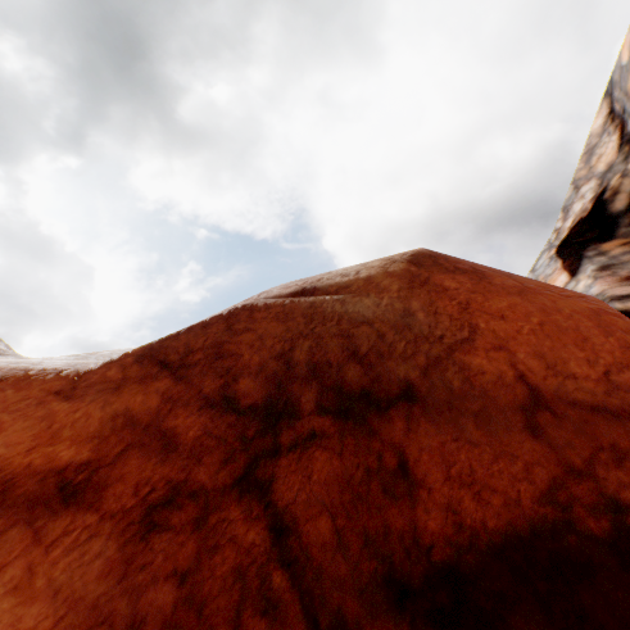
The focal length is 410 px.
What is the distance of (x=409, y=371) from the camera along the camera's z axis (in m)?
2.64

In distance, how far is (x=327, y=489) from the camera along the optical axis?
2232 millimetres

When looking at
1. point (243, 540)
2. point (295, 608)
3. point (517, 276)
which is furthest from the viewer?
point (517, 276)

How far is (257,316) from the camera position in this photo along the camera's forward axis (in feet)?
11.0

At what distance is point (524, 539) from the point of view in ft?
6.32

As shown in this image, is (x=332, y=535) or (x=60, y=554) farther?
(x=60, y=554)

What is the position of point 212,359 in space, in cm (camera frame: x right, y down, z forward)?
(-81, 35, 324)

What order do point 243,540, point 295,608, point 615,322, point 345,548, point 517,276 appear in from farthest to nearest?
point 517,276 > point 615,322 > point 243,540 > point 345,548 > point 295,608

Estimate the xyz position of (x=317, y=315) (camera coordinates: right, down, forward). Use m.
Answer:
(0.02, -0.01, 3.14)

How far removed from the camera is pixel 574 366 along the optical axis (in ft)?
8.11

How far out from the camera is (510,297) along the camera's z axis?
2885 mm

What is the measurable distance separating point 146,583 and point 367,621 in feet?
4.00

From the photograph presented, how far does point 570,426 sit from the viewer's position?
7.41 ft

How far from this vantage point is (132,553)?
7.98 feet

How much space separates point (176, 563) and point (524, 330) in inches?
96.8

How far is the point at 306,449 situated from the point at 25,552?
5.41 ft

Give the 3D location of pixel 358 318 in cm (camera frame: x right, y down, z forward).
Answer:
(31, 2, 299)

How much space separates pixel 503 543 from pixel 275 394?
155cm

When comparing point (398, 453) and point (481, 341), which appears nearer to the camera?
point (398, 453)

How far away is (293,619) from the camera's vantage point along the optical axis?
1840 millimetres

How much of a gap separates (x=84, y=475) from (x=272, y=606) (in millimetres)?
1507

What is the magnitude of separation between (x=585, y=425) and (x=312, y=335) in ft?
5.63
